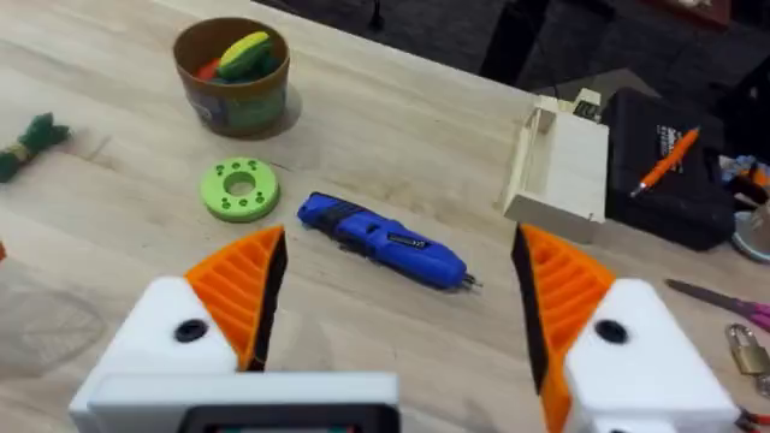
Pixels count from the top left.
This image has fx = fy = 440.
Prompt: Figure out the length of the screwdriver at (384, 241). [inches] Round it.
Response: Best guess, 9 inches.

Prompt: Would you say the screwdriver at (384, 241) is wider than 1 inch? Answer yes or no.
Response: yes

